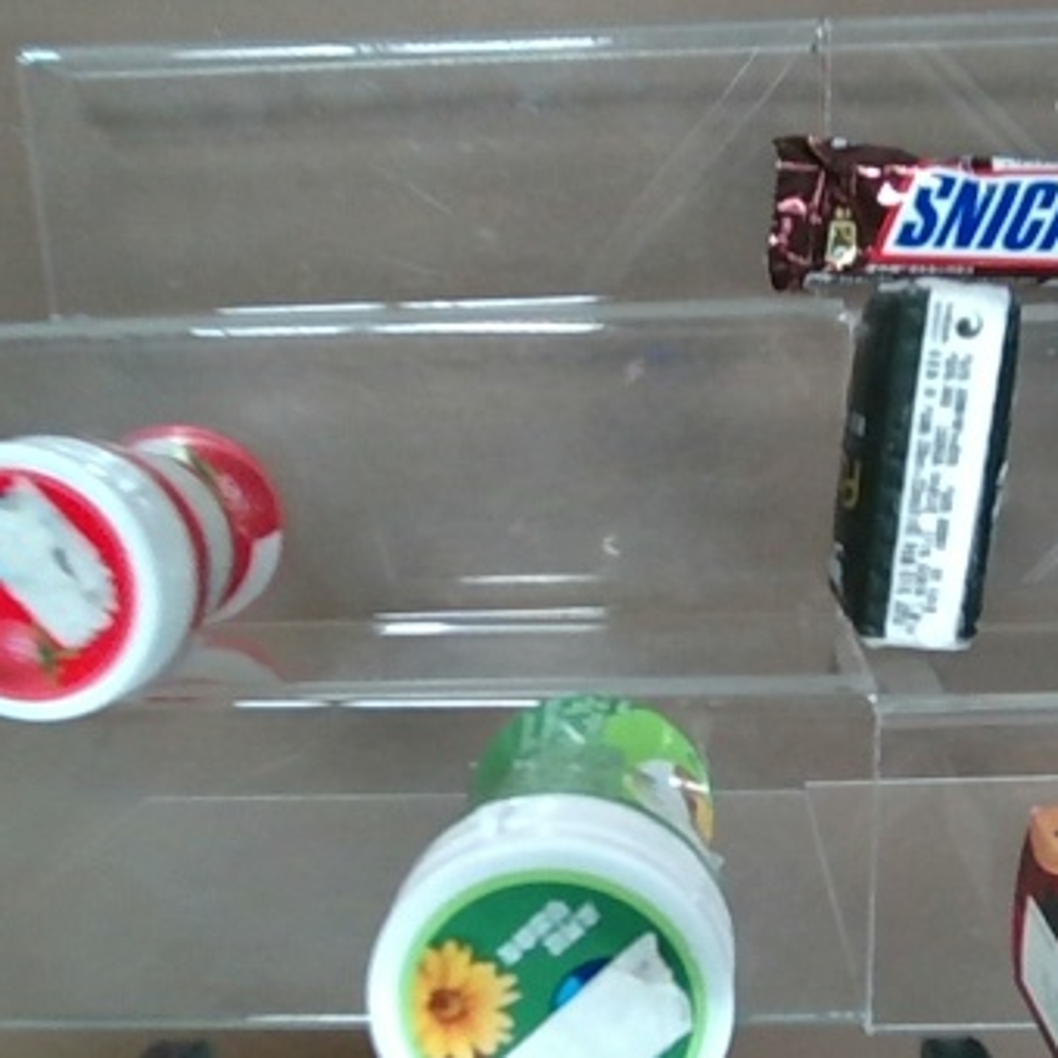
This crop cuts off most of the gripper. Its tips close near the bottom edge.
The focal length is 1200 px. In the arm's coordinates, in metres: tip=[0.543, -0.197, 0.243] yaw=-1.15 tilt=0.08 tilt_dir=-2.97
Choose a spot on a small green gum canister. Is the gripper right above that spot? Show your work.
Small green gum canister: pixel (561, 947)
Spot straight below the gripper: (585, 979)
Gap right in the picture: about -0.003 m
Gap up in the picture: about 0.005 m
Picture right, in the arm's axes = (cos(yaw), sin(yaw)) = (cos(-1.15), sin(-1.15)) = (0.408, -0.913)
Picture up, in the arm's axes = (-sin(yaw), cos(yaw)) = (0.913, 0.408)
Move = gap right * picture right + gap up * picture up = -0.003 * (0.408, -0.913) + 0.005 * (0.913, 0.408) = (0.003, 0.005) m
Goal = tip + move = (0.543, -0.197) + (0.003, 0.005) = (0.546, -0.192) m
Distance to move = sqrt(0.003^2 + 0.005^2) = 0.006 m
Lined up (within 0.02 m)? 0.006 < 0.02, so yes
